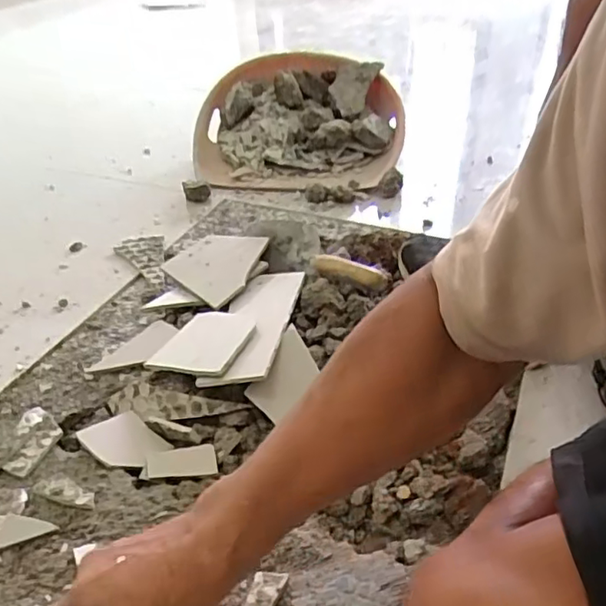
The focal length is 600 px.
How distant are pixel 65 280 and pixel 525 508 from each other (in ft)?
2.474

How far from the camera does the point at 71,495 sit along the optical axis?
0.628 meters

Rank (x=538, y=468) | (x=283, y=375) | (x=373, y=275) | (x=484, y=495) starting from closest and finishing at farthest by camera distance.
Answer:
1. (x=538, y=468)
2. (x=484, y=495)
3. (x=283, y=375)
4. (x=373, y=275)

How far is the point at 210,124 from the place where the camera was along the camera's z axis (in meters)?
1.315

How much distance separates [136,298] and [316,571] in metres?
0.520

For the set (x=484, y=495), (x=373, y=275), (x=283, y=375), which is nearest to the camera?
(x=484, y=495)

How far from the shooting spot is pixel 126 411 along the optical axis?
0.732m

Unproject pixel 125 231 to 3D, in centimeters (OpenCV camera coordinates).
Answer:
(-32.3, -13.0, 111.7)

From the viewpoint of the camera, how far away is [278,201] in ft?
3.873

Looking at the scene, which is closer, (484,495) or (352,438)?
(352,438)

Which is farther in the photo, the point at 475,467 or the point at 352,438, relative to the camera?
the point at 475,467

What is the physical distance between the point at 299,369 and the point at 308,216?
17.59 inches

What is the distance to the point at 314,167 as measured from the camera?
4.080 feet

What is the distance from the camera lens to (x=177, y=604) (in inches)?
15.01

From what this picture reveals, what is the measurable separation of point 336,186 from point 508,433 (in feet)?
2.045

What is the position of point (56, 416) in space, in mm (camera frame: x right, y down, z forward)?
(-296, 137, 729)

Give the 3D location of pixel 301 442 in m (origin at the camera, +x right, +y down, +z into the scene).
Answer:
(-0.001, 0.091, 0.390)

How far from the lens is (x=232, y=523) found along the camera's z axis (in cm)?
38.7

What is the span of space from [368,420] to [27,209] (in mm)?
940

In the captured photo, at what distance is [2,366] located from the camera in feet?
2.611

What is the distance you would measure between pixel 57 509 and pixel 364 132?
0.920 metres

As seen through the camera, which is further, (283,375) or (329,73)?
(329,73)

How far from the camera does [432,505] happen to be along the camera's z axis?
627 millimetres
